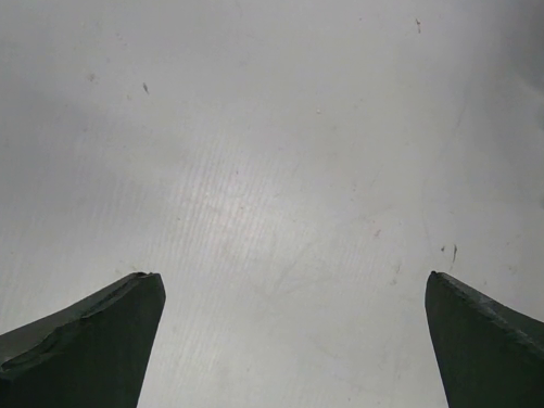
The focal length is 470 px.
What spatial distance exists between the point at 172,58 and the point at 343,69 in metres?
0.138

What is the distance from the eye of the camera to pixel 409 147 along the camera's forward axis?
1.380 feet

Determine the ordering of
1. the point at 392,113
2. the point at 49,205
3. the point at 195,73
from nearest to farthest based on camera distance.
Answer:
1. the point at 49,205
2. the point at 195,73
3. the point at 392,113

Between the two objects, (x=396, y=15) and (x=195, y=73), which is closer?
(x=195, y=73)

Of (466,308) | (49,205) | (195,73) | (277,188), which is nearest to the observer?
(466,308)

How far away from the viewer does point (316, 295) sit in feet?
1.343

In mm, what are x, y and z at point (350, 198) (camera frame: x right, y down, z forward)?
(68, -5, 407)

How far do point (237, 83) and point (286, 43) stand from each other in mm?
50

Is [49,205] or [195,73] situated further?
[195,73]

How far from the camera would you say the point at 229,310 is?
1.257ft

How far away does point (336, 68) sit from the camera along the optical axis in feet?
1.268

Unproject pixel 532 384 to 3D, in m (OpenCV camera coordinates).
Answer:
(0.045, 0.031, 0.078)

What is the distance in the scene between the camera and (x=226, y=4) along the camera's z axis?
351 mm

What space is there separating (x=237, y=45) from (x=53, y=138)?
0.478 ft

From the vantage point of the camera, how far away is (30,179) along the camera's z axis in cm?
32.2

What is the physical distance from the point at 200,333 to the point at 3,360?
0.308 m

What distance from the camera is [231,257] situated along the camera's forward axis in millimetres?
378

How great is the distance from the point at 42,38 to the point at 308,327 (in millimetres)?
297

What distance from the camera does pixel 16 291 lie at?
329 millimetres

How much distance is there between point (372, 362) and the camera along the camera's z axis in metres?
0.439

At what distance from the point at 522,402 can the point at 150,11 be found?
0.331 metres

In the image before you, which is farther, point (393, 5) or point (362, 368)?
point (362, 368)

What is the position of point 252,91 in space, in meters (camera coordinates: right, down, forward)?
(-0.014, -0.086, 0.366)
